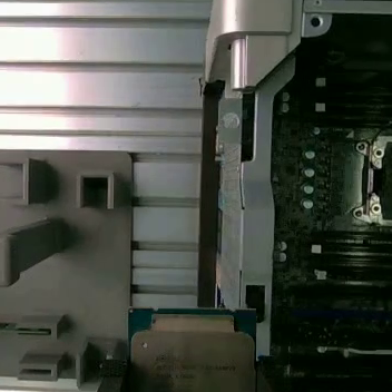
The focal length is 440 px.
Checking: how far is the cpu at [193, 376] from my camera right now?
I'd say 5.9 inches.
Report the point-to-point distance between the cpu at [193, 376] and the spot at pixel [259, 118].
5.6 inches
Less than 40 inches from the camera: is that where the spot at pixel [365, 161] is? Reply YES or NO.
YES
Camera-to-spot at pixel [319, 310] range?
14.9 inches from the camera.
Which is the far one, the spot at pixel [259, 118] or the spot at pixel [59, 50]?
The spot at pixel [59, 50] is farther.
